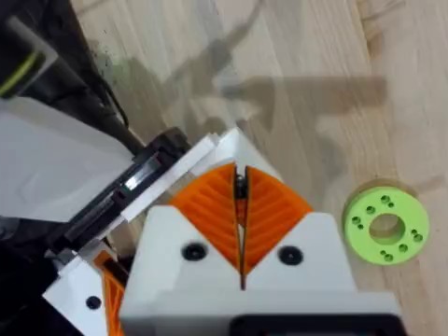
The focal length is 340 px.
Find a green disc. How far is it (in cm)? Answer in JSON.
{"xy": [388, 248], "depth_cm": 37.9}
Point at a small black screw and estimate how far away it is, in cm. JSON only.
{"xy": [289, 252], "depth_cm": 12.1}
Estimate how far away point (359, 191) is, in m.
0.386
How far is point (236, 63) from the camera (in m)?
0.369
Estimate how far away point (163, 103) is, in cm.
38.6
